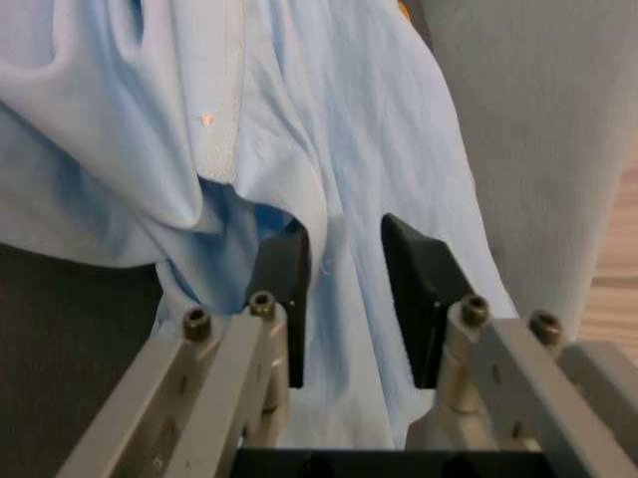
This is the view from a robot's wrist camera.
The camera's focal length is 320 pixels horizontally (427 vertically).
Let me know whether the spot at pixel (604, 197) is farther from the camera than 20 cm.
Yep
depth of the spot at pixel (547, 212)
That's 34.3 cm.
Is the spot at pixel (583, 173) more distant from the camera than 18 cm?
Yep
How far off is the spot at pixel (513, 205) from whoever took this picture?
Looks like 36.7 cm.
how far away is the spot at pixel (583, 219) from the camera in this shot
Close to 32.5 cm.
